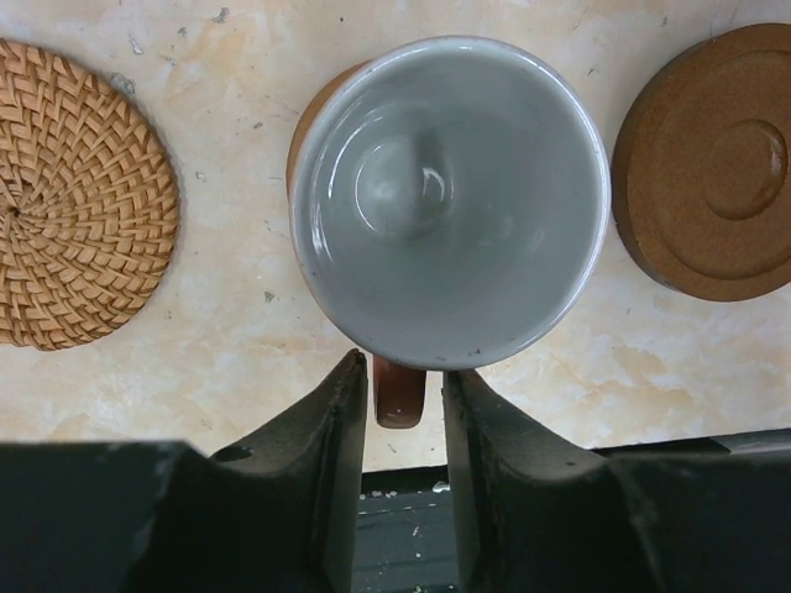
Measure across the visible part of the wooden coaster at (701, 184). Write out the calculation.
True size ≈ 10.2 cm
Opposite edges: (701, 43), (701, 298)
Size in the image = 298 - 43 = 255 px
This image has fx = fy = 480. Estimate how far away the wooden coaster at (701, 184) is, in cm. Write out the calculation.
Depth = focal length × true size / size in the image = 480 × 10.2 / 255 = 19.2 cm
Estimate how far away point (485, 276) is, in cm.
11.7
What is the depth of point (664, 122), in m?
0.186
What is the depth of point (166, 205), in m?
0.175
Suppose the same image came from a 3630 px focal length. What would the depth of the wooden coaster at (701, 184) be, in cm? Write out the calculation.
Depth = focal length × true size / size in the image = 3630 × 10.2 / 255 = 145.2 cm
